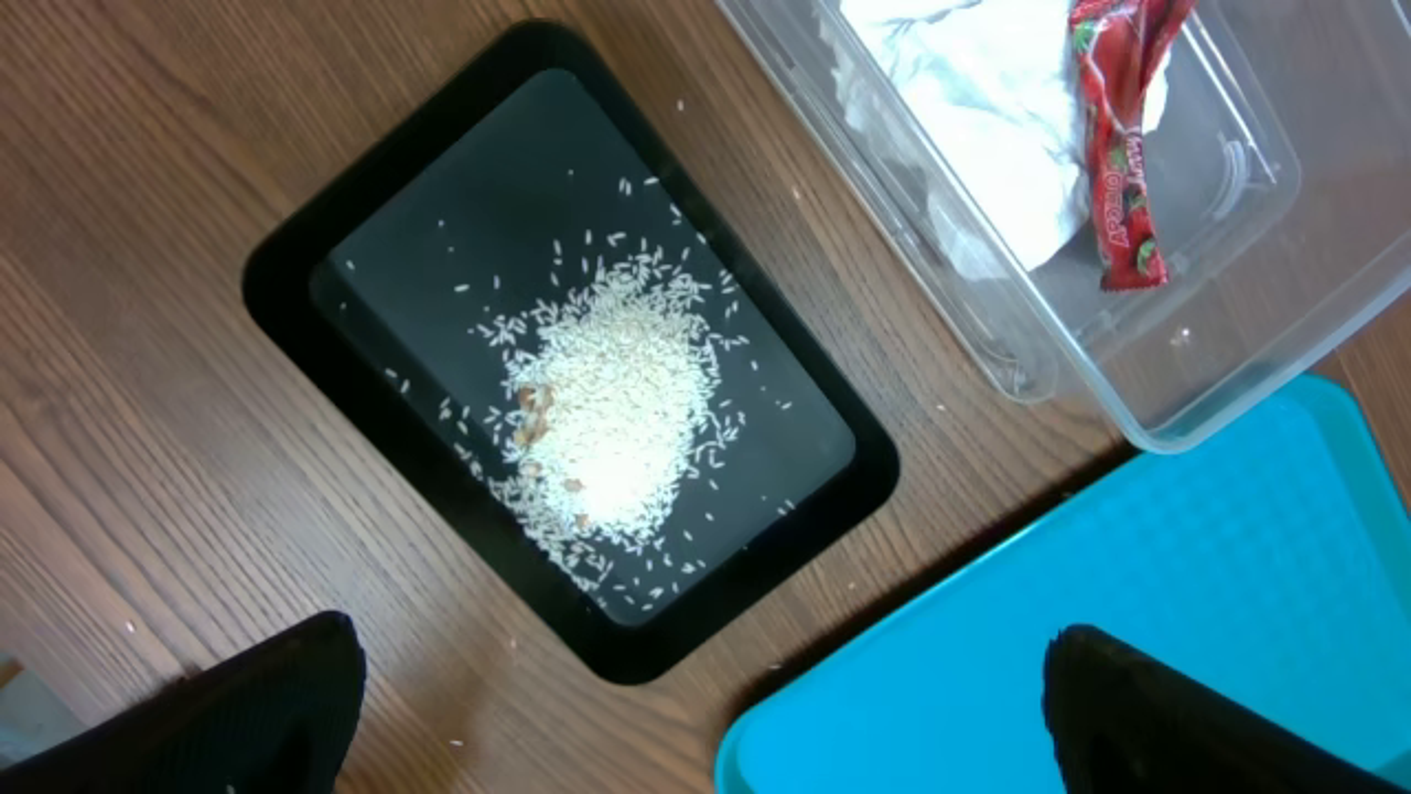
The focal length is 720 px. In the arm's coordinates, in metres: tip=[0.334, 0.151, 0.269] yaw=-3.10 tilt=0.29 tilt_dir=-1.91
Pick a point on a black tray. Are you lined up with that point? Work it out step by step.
Black tray: at (492, 177)
Where the gripper would land: (650, 363)
Error right in the image ~ -0.074 m
Error up in the image ~ 0.089 m
Image right, in the arm's axes = (cos(yaw), sin(yaw)) = (cos(-3.10), sin(-3.10)) = (-0.999, -0.042)
Image up, in the arm's axes = (-sin(yaw), cos(yaw)) = (0.042, -0.999)
Move = error right * image right + error up * image up = -0.074 * (-0.999, -0.042) + 0.089 * (0.042, -0.999) = (0.078, -0.086) m
New position = tip + move = (0.334, 0.151) + (0.078, -0.086) = (0.412, 0.065) m
Length of the move = sqrt(0.078**2 + (-0.086)**2) = 0.116 m
Lined up (within 0.02 m)? 0.116 >= 0.02, so no
